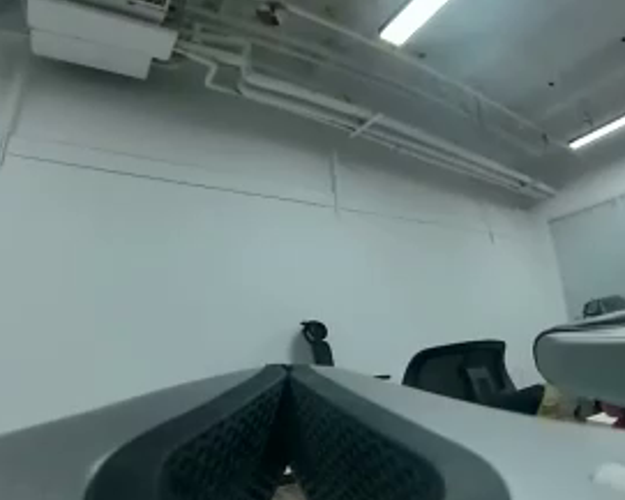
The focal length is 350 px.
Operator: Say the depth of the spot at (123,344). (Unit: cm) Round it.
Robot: The depth is 201 cm.
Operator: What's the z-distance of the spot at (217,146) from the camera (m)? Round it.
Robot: Close to 2.62 m.
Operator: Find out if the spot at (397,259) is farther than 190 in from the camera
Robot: Nope.
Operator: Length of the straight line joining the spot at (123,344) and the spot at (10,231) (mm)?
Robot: Best guess: 1028 mm.
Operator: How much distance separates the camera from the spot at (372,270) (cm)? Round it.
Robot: The spot at (372,270) sits about 312 cm away.
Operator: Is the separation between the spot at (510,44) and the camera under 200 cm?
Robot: Nope.
